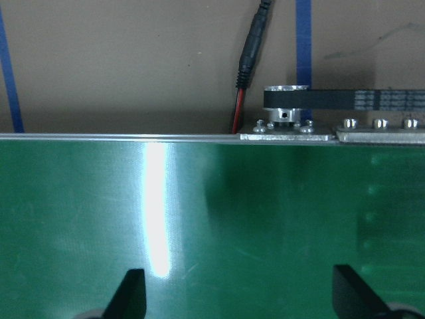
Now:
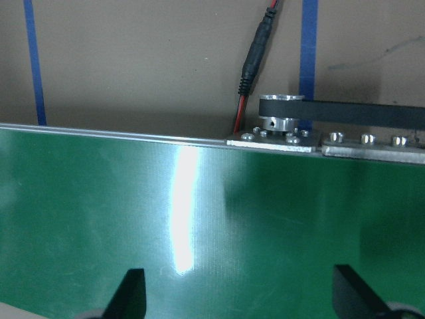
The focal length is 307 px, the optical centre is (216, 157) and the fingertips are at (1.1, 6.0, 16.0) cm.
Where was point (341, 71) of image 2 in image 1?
[337, 60]
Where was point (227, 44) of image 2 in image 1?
[221, 37]
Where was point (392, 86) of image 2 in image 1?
[386, 72]
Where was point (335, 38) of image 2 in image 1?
[329, 28]
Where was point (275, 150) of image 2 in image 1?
[293, 141]
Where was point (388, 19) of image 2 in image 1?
[379, 8]
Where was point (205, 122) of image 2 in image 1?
[203, 118]
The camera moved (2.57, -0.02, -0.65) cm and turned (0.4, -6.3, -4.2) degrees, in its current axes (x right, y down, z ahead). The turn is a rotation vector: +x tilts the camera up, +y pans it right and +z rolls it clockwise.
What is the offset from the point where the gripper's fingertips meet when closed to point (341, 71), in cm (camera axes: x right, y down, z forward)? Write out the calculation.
Same point in image 1: (337, 60)
Lens distortion: small
With the camera's turn undone = (337, 60) rotated by (-0.4, 6.3, 4.2) degrees = (385, 68)
Shift in x = 385 - 341 = 44 px
Pixels from centre = 385 - 216 = 169 px
Depth = (focal length · move right - pixels from centre · move ahead) / shift = (307 · 2.57 - 169 · (-0.65)) / 44 = (788.99 - (-109.85)) / 44 = 898.84 / 44 = 20.4 cm
Right of the camera = (x - centre x) · depth / focal length = (341 - 216) · 20.4 / 307 = 8.3 cm
Down from the camera = (y - centre y) · depth / focal length = (71 - 157) · 20.4 / 307 = -5.7 cm
Offset = (right, down, depth) - fingertips = (8.3, -5.7, 20.4) - (1.1, 6.0, 16.0) = (7.2, -11.7, 4.4) cm
Between the fingers? no
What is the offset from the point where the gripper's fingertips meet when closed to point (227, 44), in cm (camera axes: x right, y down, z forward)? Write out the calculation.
Same point in image 1: (221, 37)
Lens distortion: small
With the camera's turn undone = (221, 37) rotated by (-0.4, 6.3, 4.2) degrees = (264, 40)
Shift in x = 264 - 227 = 37 px
Pixels from centre = 264 - 216 = 48 px
Depth = (focal length · move right - pixels from centre · move ahead) / shift = (307 · 2.57 - 48 · (-0.65)) / 37 = (788.99 - (-31.2)) / 37 = 820.19 / 37 = 22.2 cm
Right of the camera = (x - centre x) · depth / focal length = (227 - 216) · 22.2 / 307 = 0.8 cm
Down from the camera = (y - centre y) · depth / focal length = (44 - 157) · 22.2 / 307 = -8.2 cm
Offset = (right, down, depth) - fingertips = (0.8, -8.2, 22.2) - (1.1, 6.0, 16.0) = (-0.3, -14.2, 6.2) cm
Between the fingers? no
